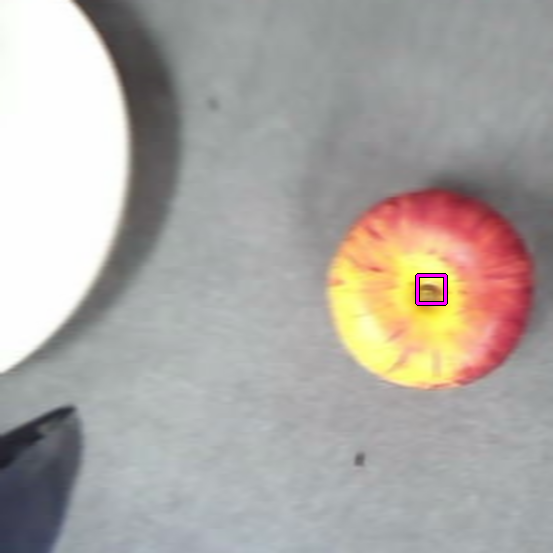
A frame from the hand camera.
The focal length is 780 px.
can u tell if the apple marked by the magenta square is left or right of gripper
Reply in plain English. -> With respect to the fingers, the apple marked by the magenta square is located on the right.
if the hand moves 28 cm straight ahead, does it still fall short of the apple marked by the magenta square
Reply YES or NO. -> NO
